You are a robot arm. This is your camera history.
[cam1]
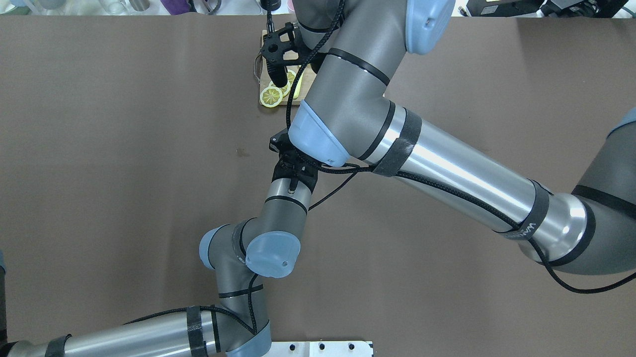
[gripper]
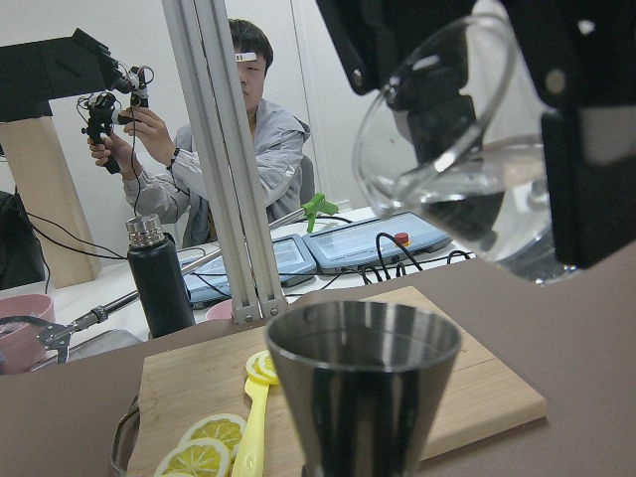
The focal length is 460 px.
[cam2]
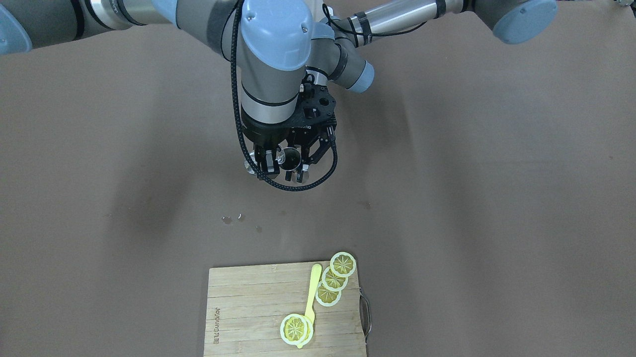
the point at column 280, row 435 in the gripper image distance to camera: 37.0 cm
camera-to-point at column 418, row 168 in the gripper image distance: 12.5 cm
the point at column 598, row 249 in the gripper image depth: 10.6 cm
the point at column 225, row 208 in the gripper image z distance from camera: 53.4 cm
